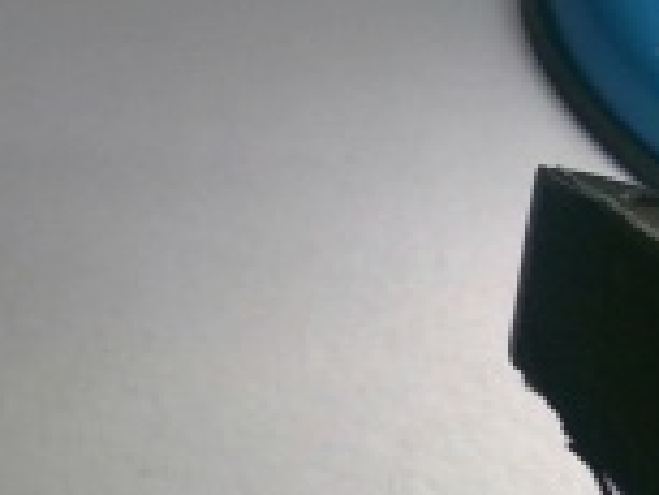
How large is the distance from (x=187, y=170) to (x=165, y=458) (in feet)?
0.206

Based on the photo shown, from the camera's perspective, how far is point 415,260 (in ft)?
0.643

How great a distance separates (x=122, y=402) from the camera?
0.158 metres

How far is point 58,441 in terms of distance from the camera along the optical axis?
15.0 centimetres

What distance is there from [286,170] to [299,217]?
1.2cm

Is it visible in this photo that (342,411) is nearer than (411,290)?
Yes

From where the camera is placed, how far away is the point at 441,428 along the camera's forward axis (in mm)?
176

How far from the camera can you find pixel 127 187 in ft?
0.603

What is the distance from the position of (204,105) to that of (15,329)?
6.9cm

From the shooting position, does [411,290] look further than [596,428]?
Yes

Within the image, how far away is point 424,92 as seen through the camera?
225 mm

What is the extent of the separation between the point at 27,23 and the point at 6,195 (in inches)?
1.93

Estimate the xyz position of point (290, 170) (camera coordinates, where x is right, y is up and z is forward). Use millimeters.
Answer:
(-9, 16, 200)

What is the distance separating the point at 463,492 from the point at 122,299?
2.67 inches

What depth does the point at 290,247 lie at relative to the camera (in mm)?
188

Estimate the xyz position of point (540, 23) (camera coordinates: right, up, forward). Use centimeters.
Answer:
(5.0, 5.5, 24.4)

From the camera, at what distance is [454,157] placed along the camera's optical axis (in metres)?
0.216

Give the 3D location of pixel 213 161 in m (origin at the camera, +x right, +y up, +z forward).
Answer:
(-0.024, 0.018, 0.194)

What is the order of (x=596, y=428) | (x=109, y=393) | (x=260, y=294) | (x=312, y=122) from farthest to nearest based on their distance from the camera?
(x=312, y=122) → (x=260, y=294) → (x=109, y=393) → (x=596, y=428)

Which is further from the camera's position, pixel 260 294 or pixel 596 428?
pixel 260 294

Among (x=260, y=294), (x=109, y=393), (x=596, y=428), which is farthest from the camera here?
(x=260, y=294)

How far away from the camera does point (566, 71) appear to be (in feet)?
0.773

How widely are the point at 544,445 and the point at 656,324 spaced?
0.319 feet
